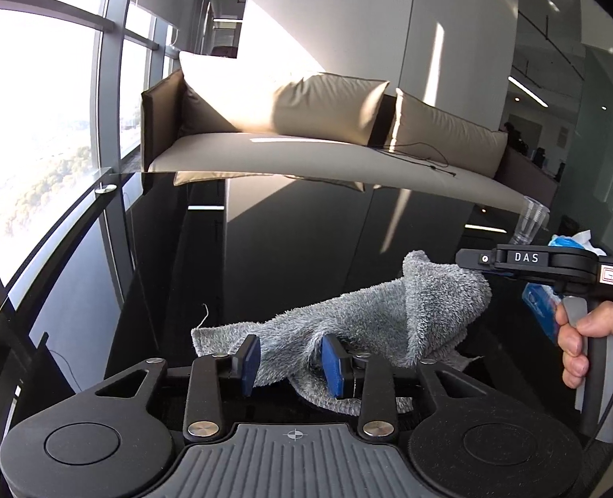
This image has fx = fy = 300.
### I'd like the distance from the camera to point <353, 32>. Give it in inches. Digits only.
54

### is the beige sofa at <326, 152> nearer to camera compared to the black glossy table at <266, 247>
Nope.

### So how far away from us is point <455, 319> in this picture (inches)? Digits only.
8

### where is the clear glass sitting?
on the table, next to the blue and white packet

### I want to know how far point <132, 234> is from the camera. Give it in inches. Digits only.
12

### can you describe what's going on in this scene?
a gray fuzzy towel is being handled on a shiny black table, with a gripper in the foreground and a hand holding another device marked das on the right. behind the table there's a beige sofa with cushions, and big windows on the left let in bright sunlight.

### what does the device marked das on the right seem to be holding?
part of a gray fuzzy towel

